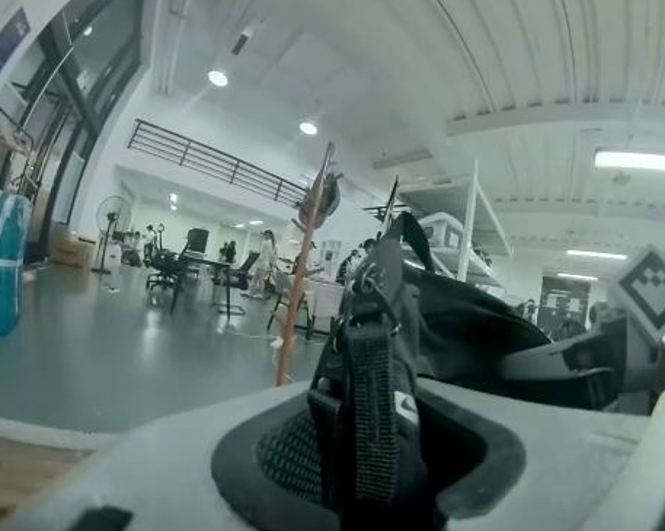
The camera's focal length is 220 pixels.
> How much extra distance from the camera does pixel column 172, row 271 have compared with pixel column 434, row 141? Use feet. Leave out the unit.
4.6
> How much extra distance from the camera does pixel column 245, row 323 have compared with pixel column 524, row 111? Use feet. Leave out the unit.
5.5
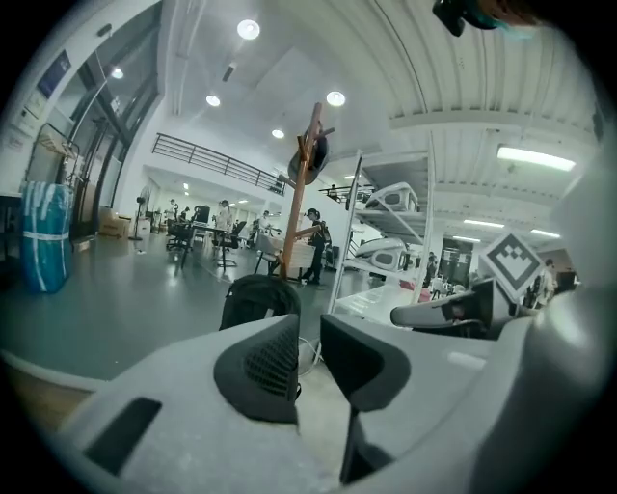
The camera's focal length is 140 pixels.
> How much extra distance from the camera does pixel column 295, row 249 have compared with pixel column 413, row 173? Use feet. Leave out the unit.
4.5
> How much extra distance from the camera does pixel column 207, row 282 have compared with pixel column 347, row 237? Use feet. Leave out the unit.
2.5
